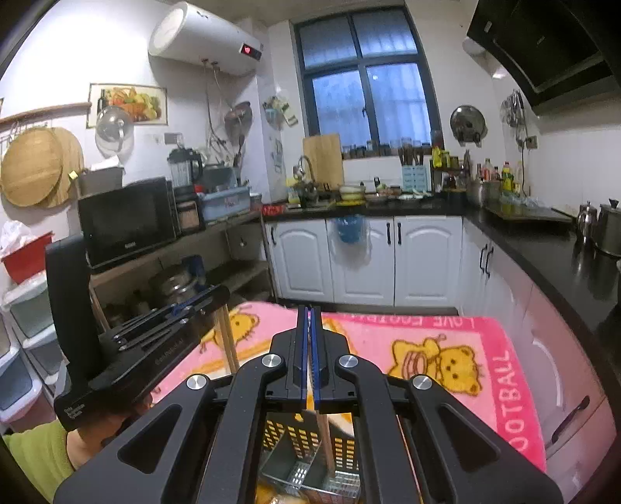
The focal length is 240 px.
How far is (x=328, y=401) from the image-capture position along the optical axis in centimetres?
6.5

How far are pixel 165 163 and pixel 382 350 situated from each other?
1481mm

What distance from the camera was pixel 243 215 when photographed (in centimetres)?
140.9

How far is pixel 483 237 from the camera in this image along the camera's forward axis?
801 millimetres

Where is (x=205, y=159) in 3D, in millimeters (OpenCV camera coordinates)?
(-687, -639, 1397)

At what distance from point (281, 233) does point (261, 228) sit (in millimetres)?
144

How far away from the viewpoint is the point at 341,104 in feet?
5.750

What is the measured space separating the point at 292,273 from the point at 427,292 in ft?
2.980

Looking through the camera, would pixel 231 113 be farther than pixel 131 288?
Yes

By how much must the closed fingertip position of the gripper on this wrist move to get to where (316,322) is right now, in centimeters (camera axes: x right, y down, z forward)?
(0.2, -0.5, -2.2)

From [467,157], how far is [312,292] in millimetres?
1520

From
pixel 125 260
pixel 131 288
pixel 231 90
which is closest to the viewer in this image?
pixel 125 260

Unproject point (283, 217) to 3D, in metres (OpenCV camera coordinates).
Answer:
(-0.157, -0.238, 1.516)

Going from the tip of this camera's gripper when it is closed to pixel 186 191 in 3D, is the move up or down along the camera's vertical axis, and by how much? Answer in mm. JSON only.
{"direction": "up", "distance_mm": 342}

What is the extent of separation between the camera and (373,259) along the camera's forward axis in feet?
4.562

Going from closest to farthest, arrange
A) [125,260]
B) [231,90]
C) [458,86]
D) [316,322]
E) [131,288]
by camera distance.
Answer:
1. [316,322]
2. [125,260]
3. [131,288]
4. [458,86]
5. [231,90]

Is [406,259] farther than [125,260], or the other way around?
[406,259]

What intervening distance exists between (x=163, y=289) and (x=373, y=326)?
35.23 inches

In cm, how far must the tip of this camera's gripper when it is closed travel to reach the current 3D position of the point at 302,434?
20.4

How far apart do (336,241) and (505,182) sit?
119.4 cm

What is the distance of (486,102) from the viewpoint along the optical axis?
1140 millimetres

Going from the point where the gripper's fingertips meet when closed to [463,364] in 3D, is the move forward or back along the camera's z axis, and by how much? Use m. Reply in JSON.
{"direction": "forward", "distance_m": 0.252}

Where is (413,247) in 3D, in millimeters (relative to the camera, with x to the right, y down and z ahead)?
(599, -38, 1267)

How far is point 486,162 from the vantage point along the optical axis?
3.553 feet

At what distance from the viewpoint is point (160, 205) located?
0.793 meters

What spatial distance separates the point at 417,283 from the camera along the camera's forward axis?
133.5cm

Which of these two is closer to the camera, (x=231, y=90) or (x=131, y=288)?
(x=131, y=288)
